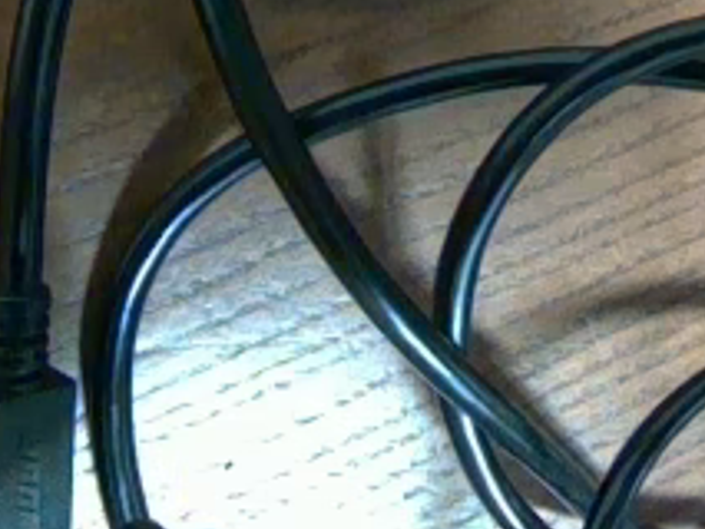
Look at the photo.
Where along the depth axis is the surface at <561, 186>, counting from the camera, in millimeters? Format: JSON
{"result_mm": 142}

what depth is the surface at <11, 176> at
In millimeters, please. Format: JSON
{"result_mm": 120}

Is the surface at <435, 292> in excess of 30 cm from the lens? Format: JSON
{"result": false}

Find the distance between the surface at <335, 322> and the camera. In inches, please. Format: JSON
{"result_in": 5.4}

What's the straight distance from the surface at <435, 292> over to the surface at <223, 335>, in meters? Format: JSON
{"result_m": 0.025}

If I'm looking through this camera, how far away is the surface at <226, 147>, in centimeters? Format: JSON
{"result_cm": 12.5}

